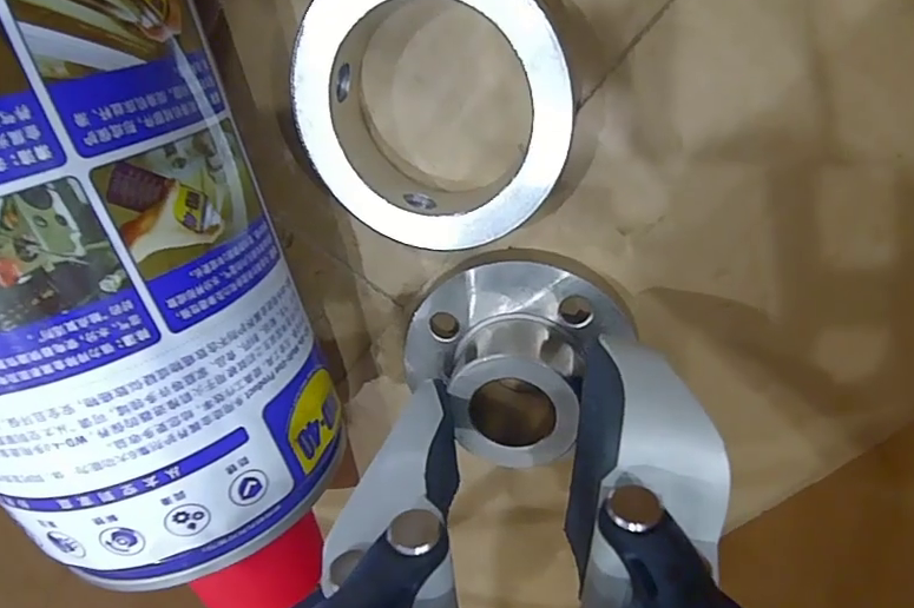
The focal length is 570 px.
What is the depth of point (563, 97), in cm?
10.3
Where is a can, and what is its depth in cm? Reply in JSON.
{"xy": [30, 207], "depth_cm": 7.4}
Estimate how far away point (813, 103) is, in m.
0.109
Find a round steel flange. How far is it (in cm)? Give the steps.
Location: (413, 212)
Opposite edges: (307, 147), (559, 42)
Size in the image = √((559 - 307)² + (147 - 42)²) = 273 px
Real size ≈ 5.2 cm
Distance from the camera = focal length · real size / size in the image = 570 · 5.2 / 273 = 10.9 cm
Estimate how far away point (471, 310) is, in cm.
13.2
